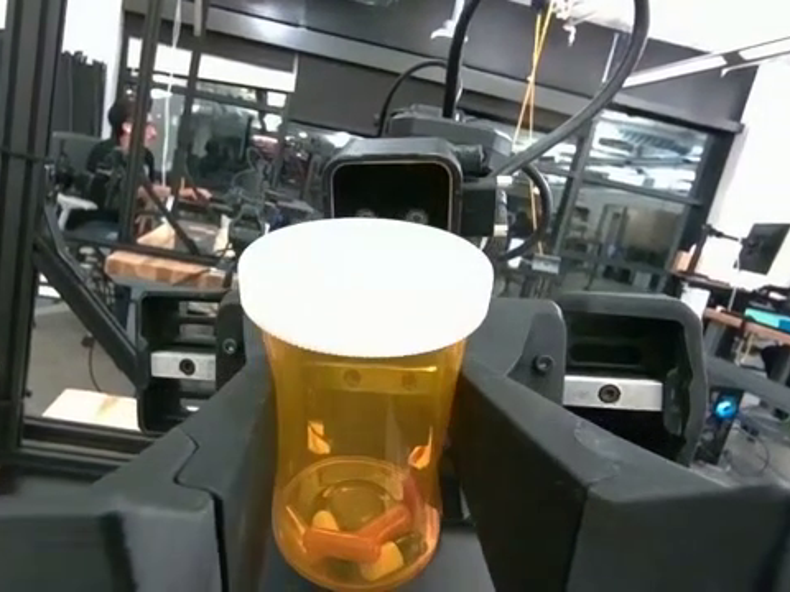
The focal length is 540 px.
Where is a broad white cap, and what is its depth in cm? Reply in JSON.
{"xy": [362, 286], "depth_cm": 8.7}
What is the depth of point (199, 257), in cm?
153.8
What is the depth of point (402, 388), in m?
0.082
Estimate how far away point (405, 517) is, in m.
0.094
